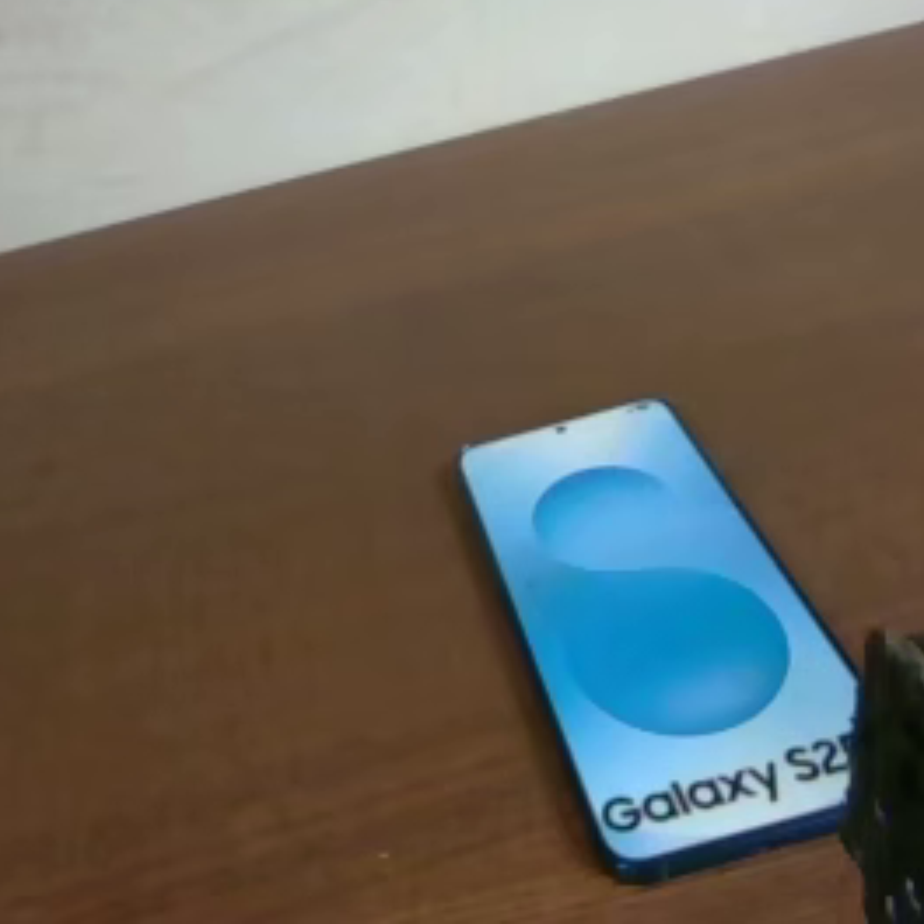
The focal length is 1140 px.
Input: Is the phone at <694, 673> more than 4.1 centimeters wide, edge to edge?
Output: yes
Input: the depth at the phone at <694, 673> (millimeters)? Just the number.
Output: 291
